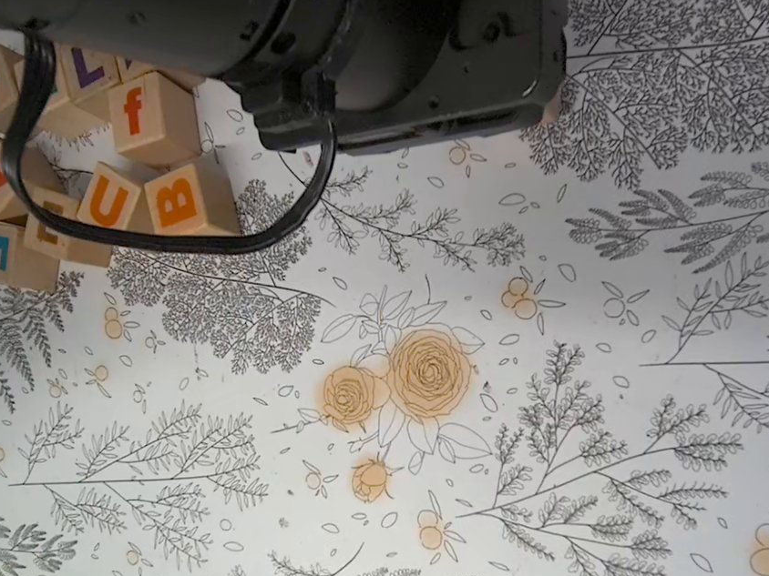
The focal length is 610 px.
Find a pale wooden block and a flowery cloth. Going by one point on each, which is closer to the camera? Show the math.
Pale wooden block: pixel (190, 199), depth ~ 28.3 cm
Flowery cloth: pixel (755, 385), depth ~ 24.3 cm
Compare the depths: 24.3 < 28.3
Closer to the camera: flowery cloth
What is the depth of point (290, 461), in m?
0.304
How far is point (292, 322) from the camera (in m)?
0.302
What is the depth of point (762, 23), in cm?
23.9
